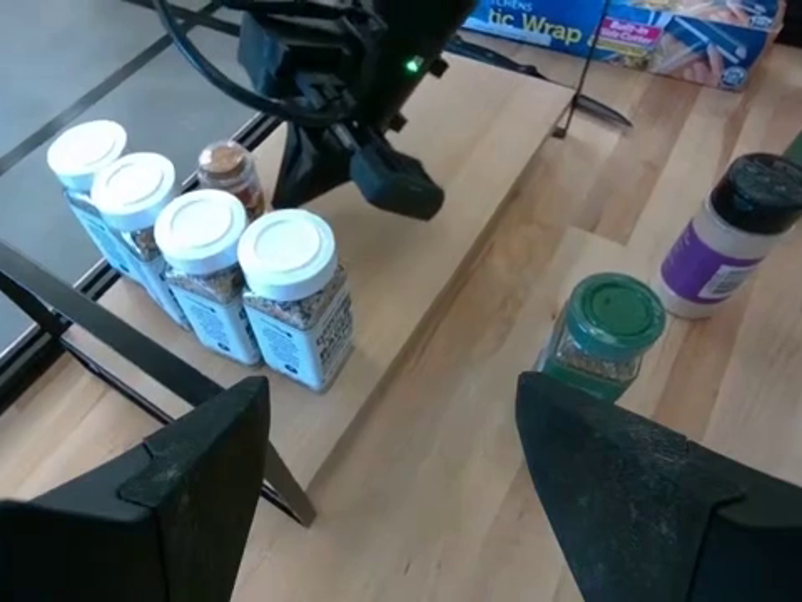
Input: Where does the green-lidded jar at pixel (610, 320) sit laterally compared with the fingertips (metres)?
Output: Right 0.121 metres
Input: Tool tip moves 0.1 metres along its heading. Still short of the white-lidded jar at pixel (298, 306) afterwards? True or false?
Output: True
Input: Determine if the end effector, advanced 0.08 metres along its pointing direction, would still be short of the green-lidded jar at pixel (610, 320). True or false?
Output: True
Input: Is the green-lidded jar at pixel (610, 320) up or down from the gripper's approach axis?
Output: Down
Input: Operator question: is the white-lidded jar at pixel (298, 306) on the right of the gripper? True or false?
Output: False
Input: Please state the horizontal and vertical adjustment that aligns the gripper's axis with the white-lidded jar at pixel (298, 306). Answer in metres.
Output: Left 0.029 metres, then down 0.030 metres
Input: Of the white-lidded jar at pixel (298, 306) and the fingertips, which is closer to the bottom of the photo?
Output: The fingertips
